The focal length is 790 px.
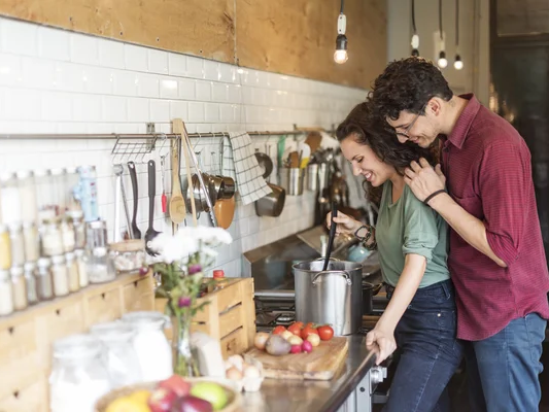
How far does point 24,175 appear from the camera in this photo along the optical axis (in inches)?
87.2

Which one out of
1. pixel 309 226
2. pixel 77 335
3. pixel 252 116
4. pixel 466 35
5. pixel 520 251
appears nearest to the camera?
pixel 77 335

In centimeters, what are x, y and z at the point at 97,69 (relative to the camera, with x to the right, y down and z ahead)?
(-70, -54, 310)

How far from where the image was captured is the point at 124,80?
331cm

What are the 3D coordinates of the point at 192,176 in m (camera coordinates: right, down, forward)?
(-0.40, -0.14, 3.80)

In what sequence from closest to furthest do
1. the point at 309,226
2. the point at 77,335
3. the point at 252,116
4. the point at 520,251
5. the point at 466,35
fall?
the point at 77,335
the point at 520,251
the point at 252,116
the point at 309,226
the point at 466,35

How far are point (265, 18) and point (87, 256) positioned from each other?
290cm

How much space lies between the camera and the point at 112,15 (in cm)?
318

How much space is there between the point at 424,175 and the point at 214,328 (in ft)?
3.33

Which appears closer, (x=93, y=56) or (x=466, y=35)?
(x=93, y=56)

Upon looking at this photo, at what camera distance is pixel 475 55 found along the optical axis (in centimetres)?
804

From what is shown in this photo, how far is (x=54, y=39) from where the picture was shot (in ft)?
9.26

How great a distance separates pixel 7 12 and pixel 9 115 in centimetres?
33

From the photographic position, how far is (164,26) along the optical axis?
3607mm

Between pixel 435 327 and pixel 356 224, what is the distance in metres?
0.67

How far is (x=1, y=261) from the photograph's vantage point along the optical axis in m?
2.08

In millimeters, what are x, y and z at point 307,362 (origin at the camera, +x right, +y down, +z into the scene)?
(112, 531, 2687)

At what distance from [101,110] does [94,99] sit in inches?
2.5

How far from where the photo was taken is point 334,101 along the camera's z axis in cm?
649

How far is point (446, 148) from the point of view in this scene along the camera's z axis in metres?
3.06

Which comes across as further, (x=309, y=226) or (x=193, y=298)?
(x=309, y=226)

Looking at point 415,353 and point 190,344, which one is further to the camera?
point 415,353

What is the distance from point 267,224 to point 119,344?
2.79m
